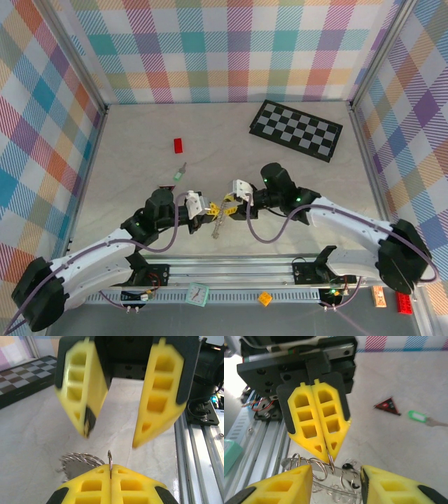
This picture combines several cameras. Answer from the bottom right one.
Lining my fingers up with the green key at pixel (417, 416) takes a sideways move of 201 millimeters right.
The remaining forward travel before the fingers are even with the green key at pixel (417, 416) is 238 millimeters.
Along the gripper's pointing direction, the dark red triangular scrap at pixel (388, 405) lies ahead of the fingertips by 272 millimeters.
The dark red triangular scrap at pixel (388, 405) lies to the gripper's right.
